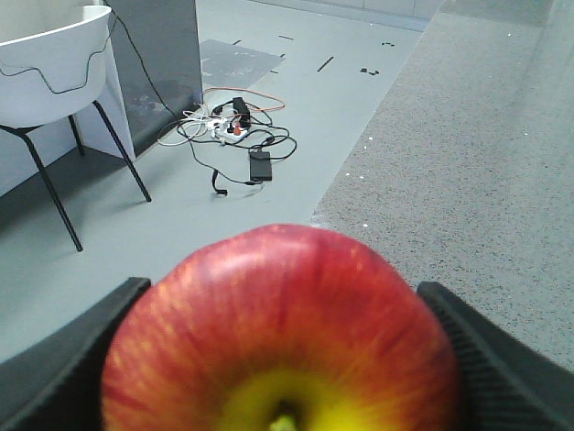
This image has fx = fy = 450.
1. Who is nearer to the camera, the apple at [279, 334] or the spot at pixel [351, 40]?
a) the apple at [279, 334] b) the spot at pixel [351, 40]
a
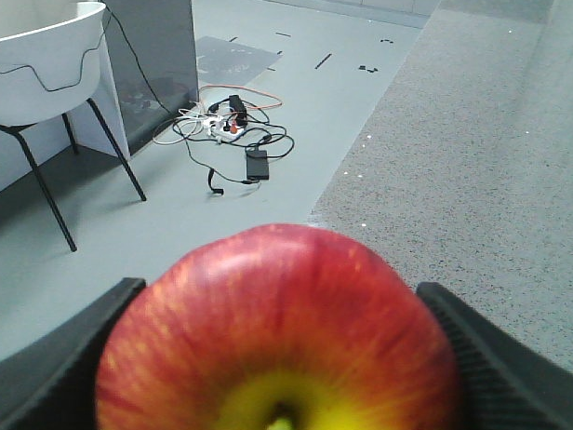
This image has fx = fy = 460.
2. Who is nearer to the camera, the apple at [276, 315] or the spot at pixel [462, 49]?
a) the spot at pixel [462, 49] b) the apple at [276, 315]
b
